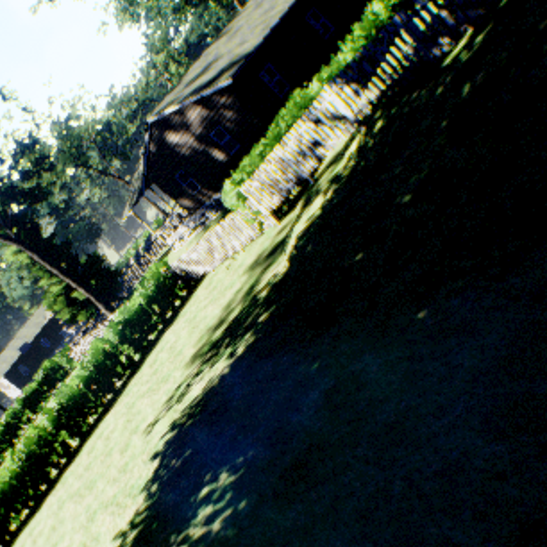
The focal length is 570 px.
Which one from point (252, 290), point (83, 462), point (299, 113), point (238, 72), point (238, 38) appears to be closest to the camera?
point (252, 290)

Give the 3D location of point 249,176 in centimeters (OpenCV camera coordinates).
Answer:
(-92, -308, 2016)

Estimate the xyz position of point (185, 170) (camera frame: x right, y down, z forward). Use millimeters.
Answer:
(-5496, -5985, 35941)

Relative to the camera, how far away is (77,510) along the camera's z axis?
14.5m

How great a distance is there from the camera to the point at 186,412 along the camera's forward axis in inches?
525

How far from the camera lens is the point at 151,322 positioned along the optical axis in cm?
2403

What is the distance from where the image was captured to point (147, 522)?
10.2 m

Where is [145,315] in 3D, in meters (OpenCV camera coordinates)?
(-5.44, 1.80, 23.98)

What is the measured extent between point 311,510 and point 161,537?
385cm

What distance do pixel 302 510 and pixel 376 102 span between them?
10934 millimetres

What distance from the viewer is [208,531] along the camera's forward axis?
26.9 feet

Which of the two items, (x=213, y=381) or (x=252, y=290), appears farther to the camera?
(x=252, y=290)

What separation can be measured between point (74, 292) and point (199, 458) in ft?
136

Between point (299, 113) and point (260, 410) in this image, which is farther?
point (299, 113)

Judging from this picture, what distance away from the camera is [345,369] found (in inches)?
350

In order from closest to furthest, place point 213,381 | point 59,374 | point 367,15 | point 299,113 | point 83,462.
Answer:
point 213,381 → point 83,462 → point 299,113 → point 367,15 → point 59,374

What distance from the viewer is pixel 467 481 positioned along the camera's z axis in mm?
5427

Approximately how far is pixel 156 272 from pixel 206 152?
1104 centimetres

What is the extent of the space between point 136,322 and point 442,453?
62.8 ft

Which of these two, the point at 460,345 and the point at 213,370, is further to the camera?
the point at 213,370

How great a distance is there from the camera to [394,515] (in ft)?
18.8

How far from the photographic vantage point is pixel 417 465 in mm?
6074

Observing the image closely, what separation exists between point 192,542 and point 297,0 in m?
30.1
